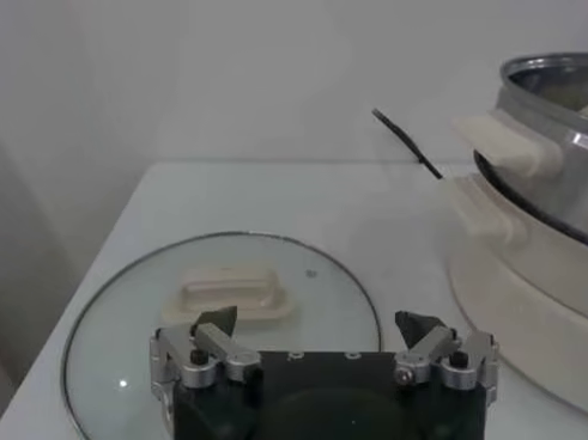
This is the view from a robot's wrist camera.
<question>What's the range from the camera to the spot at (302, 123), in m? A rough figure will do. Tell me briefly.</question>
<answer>Relative to the camera, the spot at (302, 123) sits at a depth of 0.62m.</answer>
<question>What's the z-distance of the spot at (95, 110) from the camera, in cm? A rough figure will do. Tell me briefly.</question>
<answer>The depth of the spot at (95, 110) is 59cm.</answer>
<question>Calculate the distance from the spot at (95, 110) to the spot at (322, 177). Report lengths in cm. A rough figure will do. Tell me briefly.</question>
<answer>The segment joining the spot at (95, 110) and the spot at (322, 177) has a length of 36cm.</answer>
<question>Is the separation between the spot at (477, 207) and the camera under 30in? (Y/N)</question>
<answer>Y</answer>
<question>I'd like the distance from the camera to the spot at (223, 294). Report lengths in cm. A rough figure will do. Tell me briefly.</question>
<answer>The spot at (223, 294) sits 34cm from the camera.</answer>
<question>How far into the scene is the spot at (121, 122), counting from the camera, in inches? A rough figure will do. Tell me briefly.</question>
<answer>Looking through the camera, the spot at (121, 122) is about 24in away.</answer>
